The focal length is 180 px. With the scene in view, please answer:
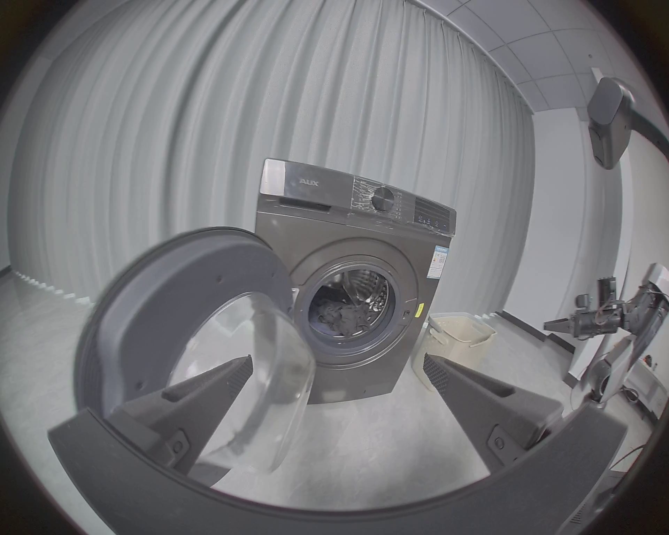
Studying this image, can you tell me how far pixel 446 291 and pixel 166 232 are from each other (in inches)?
79.65

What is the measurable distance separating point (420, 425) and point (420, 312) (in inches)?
20.58

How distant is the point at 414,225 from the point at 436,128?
1.04 m

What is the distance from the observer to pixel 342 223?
43.9 centimetres

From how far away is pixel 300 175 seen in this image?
38.2 centimetres

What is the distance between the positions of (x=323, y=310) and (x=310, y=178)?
505 millimetres

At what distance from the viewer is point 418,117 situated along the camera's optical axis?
884 millimetres

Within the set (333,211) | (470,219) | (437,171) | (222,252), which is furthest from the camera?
(470,219)

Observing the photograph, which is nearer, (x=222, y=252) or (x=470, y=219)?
(x=222, y=252)

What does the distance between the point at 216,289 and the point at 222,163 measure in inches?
34.27

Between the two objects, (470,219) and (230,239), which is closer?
(230,239)

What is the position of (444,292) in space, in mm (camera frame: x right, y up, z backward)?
(963, -220, -1414)

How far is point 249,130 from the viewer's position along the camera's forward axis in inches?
28.73

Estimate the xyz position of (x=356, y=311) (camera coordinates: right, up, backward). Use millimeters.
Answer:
(87, -167, -671)

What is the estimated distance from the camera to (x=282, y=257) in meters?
0.44

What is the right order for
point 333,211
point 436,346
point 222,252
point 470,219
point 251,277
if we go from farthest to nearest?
point 470,219
point 436,346
point 333,211
point 251,277
point 222,252

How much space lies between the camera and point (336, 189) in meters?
0.41

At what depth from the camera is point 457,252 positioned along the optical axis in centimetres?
130.7

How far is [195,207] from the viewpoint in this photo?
75.9 cm

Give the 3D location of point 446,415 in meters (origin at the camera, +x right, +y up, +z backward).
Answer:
(0.533, -0.700, -0.613)

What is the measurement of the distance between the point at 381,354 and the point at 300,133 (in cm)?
107.7

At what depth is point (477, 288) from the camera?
1529 millimetres

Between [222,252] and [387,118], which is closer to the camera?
[222,252]
